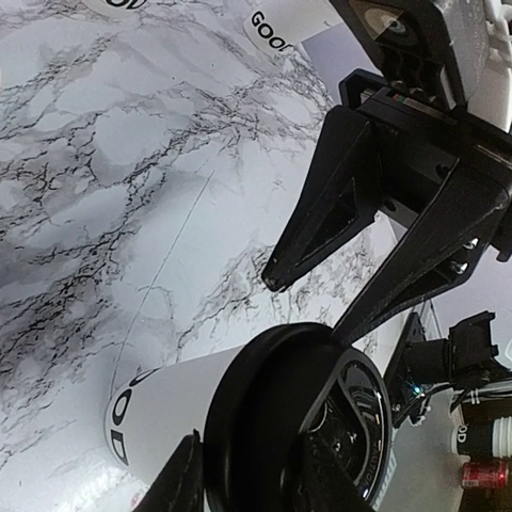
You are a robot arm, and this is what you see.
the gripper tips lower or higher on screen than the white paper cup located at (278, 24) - Lower.
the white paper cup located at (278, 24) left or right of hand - Right.
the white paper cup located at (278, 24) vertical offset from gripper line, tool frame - 19.1 cm up.
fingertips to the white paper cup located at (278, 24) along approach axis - 37.3 cm.
